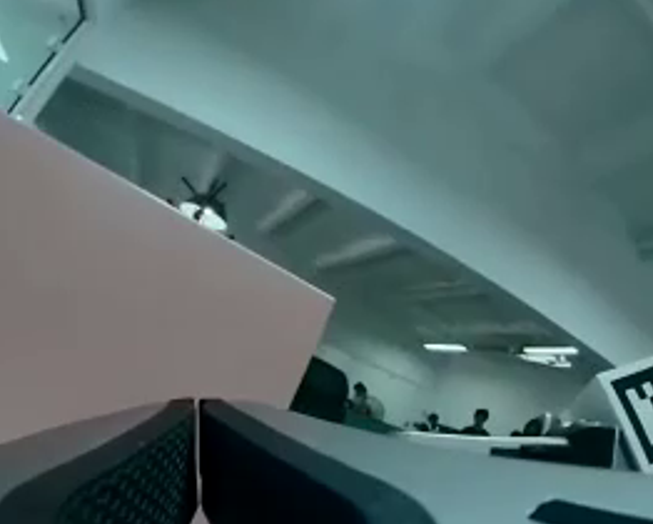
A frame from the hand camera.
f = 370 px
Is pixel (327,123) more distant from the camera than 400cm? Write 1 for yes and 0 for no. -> 0
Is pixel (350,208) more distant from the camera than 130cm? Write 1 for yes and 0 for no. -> 1
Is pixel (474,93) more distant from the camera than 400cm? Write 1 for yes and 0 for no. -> 0
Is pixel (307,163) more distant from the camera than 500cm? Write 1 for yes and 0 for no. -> 0
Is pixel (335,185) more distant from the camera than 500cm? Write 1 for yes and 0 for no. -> 0
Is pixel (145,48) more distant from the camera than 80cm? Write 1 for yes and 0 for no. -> 1
